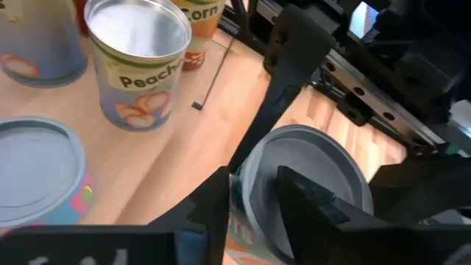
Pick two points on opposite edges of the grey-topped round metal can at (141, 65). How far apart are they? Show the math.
Actual span ~ 5.9 cm
Edges: (95, 65), (182, 65)
Apparent span = 182 - 95 = 87 px
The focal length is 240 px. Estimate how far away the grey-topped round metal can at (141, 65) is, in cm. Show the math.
Distance from the camera = focal length * actual span / apparent span = 240 * 5.9 / 87 = 16.3 cm
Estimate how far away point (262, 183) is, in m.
0.108
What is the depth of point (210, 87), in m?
0.476
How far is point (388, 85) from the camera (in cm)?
12.8
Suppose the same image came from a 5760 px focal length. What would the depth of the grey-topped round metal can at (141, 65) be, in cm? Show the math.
Distance from the camera = focal length * actual span / apparent span = 5760 * 5.9 / 87 = 390.6 cm
